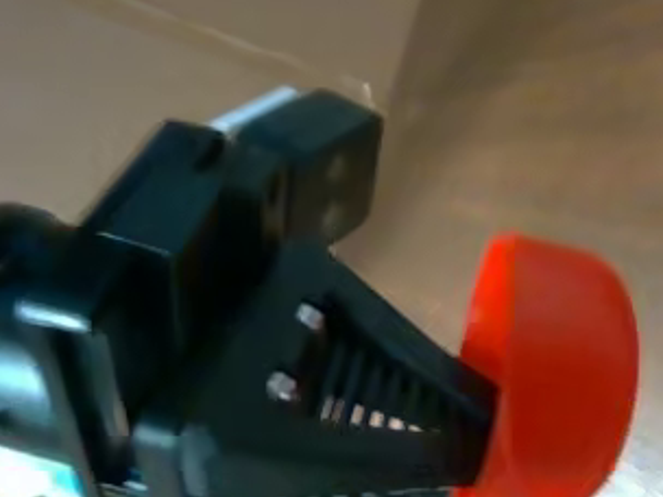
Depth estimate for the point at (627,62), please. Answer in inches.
15.1 in.
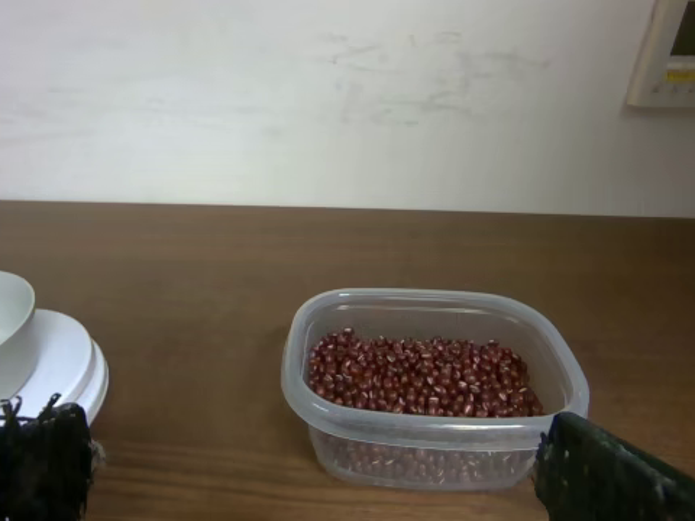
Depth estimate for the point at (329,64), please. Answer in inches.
21.1 in.
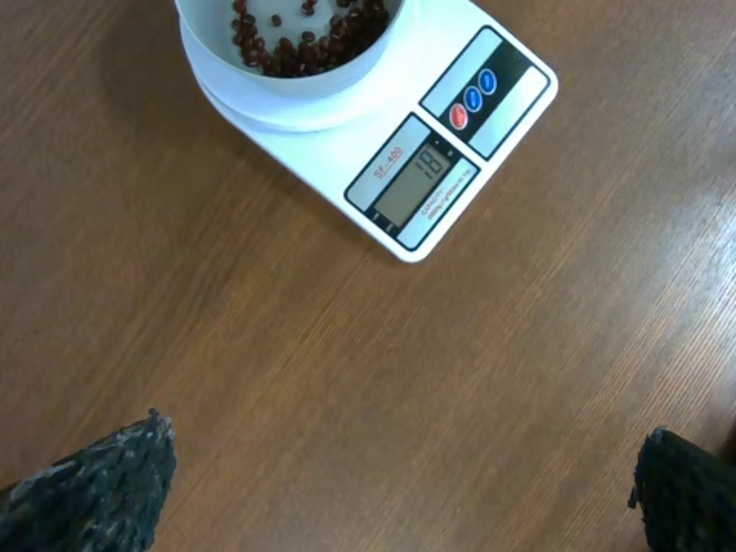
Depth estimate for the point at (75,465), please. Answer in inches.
3.0 in.
